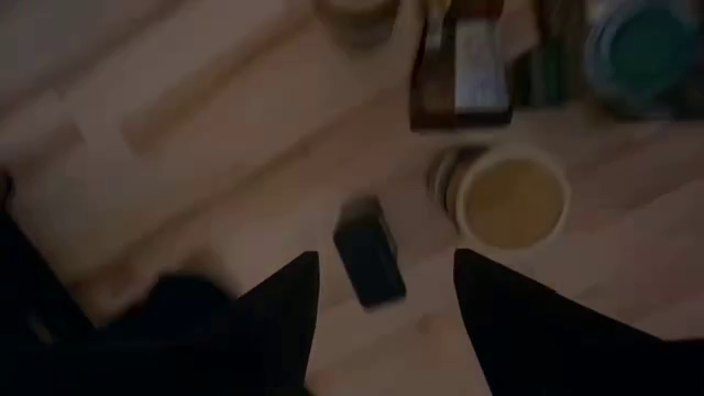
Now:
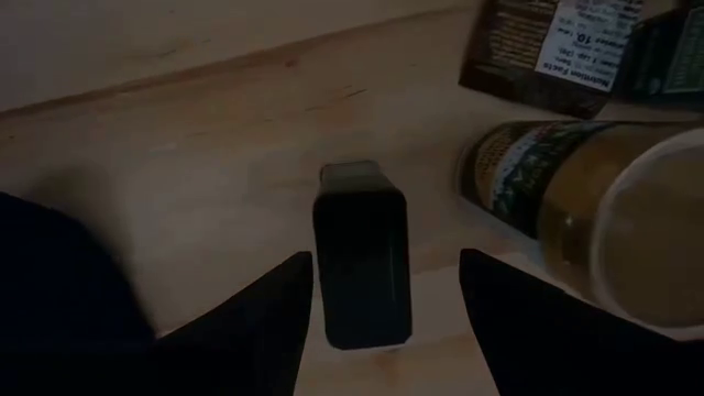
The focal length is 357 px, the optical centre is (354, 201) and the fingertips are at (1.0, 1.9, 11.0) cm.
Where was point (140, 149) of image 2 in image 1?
[234, 228]
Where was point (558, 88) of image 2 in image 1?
[474, 116]
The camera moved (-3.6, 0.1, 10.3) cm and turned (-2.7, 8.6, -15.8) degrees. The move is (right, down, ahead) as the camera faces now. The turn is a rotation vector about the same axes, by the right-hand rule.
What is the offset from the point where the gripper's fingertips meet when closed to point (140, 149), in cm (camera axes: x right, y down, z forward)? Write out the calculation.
Same point in image 1: (234, 228)
Lens distortion: small, but the shift is too small to rely on once the turn is undone
Depth by eye ≈ 18.7 cm
Right of the camera = (x - centre x) · depth / focal length = (140 - 354) · 18.7 / 357 = -11.2 cm
Down from the camera = (y - centre y) · depth / focal length = (149 - 201) · 18.7 / 357 = -2.7 cm
From the fingertips = (right, down, depth) - fingertips = (-11.2, -2.7, 18.7) - (1.0, 1.9, 11.0) = (-12.2, -4.6, 7.7) cm
Between the fingers? no
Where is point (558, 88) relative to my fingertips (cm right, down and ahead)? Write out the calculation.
Same point in image 1: (474, 116)
Lens distortion: small
Without the rotation = (474, 116) rotated by (2.7, -8.6, 15.8) degrees = (438, 130)
Shift in x = 438 - 558 = -120 px
Pixels from centre = 438 - 354 = 84 px
Depth = (focal length · move right - pixels from centre · move ahead) / shift = (357 · (-3.6) - 84 · 10.3) / (-120) = (-1285.2 - 865.2) / (-120) = -2150.4 / (-120) = 17.9 cm
Right of the camera ≈ 10.3 cm
Down from the camera ≈ -5.8 cm
From the fingertips = (right, down, depth) - fingertips = (10.3, -5.8, 17.9) - (1.0, 1.9, 11.0) = (9.3, -7.7, 6.9) cm
Between the fingers? no
